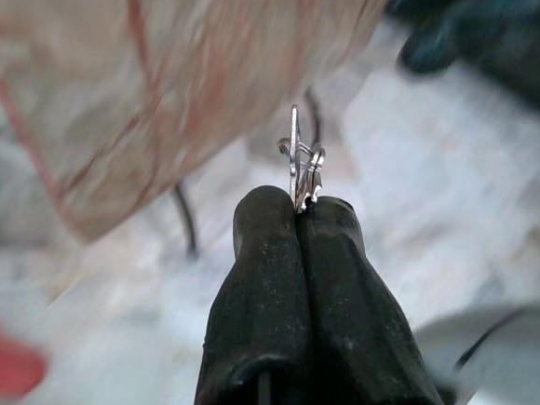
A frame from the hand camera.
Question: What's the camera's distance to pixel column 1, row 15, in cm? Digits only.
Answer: 27.5

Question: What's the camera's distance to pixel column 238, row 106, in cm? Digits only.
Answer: 66.4

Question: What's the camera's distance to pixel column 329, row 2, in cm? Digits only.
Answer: 68.9

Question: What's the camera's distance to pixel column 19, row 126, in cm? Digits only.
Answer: 34.6

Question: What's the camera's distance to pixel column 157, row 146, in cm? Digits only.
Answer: 54.6

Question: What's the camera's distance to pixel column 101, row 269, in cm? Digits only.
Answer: 80.2

